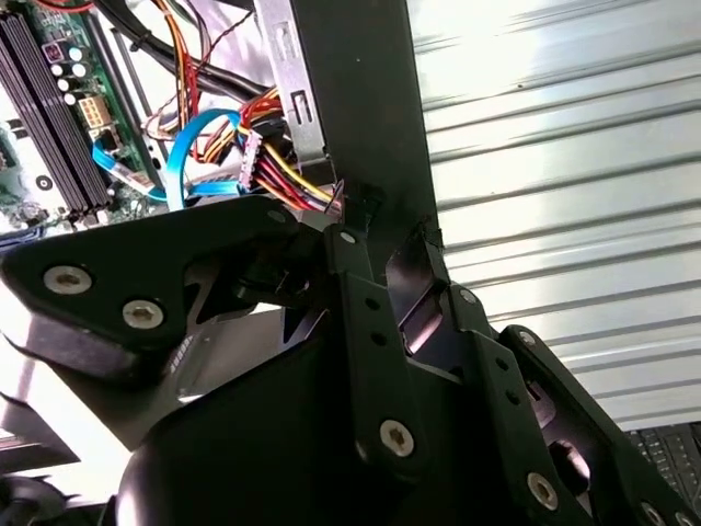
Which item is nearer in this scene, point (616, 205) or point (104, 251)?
point (104, 251)

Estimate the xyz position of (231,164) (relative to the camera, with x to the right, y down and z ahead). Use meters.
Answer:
(-0.086, -0.071, 0.320)

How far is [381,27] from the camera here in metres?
0.14

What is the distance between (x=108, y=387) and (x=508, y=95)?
1.058 feet

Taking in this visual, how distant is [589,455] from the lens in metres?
0.09

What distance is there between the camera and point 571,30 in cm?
29.3

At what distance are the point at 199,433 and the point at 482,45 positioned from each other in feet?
1.04

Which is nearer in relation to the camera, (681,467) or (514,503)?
(514,503)

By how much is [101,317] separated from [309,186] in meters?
0.11

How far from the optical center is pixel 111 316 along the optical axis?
6.5 centimetres

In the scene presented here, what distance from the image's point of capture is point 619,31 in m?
0.29

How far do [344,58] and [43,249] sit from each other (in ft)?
0.38

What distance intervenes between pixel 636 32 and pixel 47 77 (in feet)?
1.31

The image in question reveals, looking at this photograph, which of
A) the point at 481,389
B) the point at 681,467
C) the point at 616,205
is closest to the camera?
the point at 481,389

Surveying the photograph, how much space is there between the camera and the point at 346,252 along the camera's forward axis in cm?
11.8

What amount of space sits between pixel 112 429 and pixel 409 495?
0.04 metres

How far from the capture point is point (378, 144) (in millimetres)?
162

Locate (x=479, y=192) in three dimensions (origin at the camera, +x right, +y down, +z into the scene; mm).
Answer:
(105, -55, 347)

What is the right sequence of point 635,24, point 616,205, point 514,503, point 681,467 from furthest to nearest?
1. point 681,467
2. point 616,205
3. point 635,24
4. point 514,503

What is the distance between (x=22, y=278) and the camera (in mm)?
64

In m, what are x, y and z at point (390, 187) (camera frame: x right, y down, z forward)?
(0.016, -0.028, 0.169)

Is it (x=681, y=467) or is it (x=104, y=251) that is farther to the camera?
(x=681, y=467)

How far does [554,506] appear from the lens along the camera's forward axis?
6.6cm
